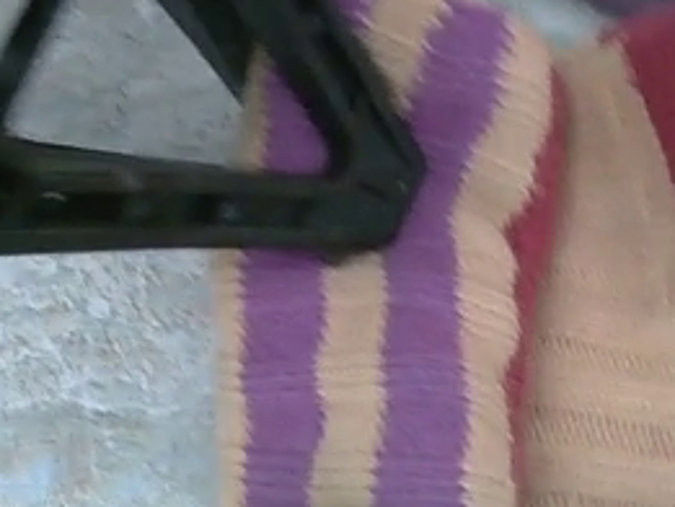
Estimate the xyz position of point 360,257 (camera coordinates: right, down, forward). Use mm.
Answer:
(3, 0, 140)

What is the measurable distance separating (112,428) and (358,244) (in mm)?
58

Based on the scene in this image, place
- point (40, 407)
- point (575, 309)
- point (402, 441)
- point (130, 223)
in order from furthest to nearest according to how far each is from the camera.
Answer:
point (40, 407) → point (575, 309) → point (402, 441) → point (130, 223)

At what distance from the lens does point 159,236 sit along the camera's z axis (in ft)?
0.364

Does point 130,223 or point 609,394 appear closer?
point 130,223

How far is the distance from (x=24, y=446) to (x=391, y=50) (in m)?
0.089

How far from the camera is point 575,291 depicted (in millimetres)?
149

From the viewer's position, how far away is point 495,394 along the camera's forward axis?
0.132 metres

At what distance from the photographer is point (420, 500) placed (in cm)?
12.6

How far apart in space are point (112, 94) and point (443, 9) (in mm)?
73

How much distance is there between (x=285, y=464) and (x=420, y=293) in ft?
0.094

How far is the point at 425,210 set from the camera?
0.141m

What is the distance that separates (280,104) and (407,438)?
0.156ft

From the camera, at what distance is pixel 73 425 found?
16.9 centimetres

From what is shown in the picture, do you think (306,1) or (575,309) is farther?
(575,309)

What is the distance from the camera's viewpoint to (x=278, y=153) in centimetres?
13.9

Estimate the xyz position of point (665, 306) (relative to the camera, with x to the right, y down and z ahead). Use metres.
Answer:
(0.048, 0.008, 0.147)

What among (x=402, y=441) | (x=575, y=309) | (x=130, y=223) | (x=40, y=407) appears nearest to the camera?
(x=130, y=223)

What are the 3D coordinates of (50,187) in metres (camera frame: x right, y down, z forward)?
(-0.027, -0.006, 0.096)

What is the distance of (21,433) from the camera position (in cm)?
17.0

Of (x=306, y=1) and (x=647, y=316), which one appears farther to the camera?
(x=647, y=316)

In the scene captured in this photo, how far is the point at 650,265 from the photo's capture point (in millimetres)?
147

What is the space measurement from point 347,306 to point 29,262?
6.9 centimetres
